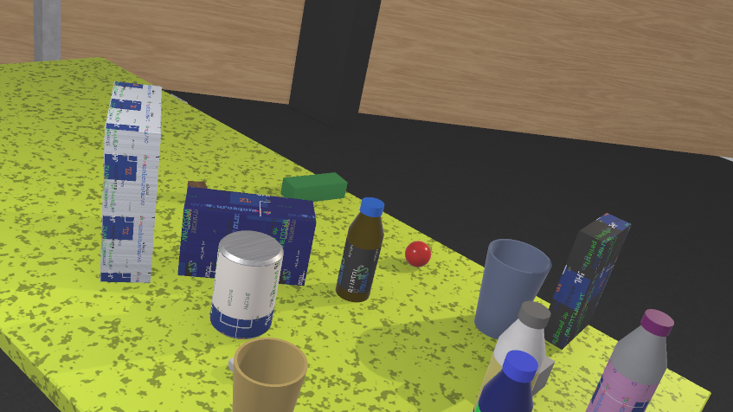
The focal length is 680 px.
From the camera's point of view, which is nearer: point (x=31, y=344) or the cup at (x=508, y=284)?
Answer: Point (x=31, y=344).
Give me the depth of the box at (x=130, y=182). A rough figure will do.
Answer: 793 mm.
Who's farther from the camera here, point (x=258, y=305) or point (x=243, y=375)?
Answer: Point (x=258, y=305).
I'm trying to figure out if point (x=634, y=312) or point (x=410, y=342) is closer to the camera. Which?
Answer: Point (x=410, y=342).
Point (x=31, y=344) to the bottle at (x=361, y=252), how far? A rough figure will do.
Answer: 392 mm.
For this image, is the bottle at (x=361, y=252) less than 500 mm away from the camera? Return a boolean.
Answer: False
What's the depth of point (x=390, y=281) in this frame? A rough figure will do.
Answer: 981 mm.
